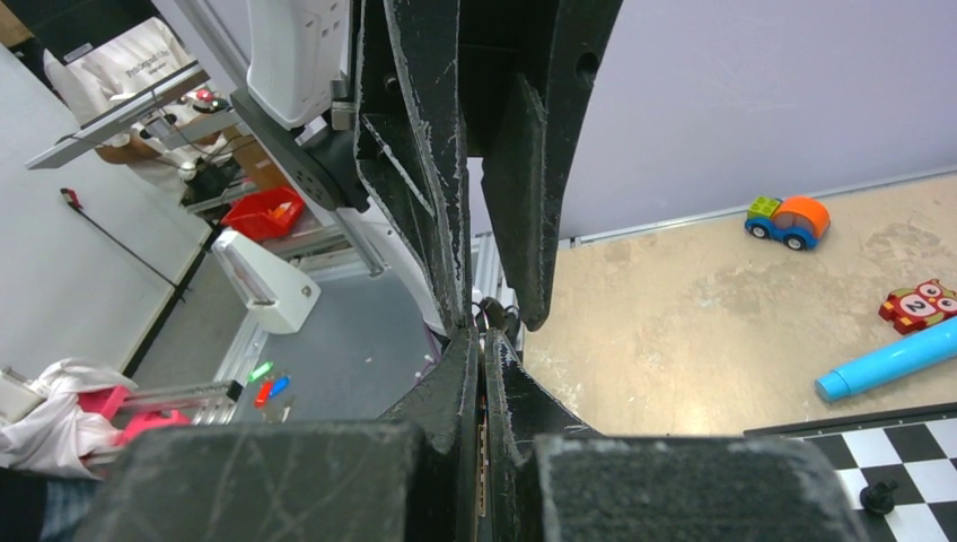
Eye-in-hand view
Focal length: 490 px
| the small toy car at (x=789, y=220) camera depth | 0.653 m |
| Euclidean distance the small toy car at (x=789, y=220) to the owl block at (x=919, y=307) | 0.176 m |
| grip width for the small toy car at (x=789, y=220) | 0.061 m |
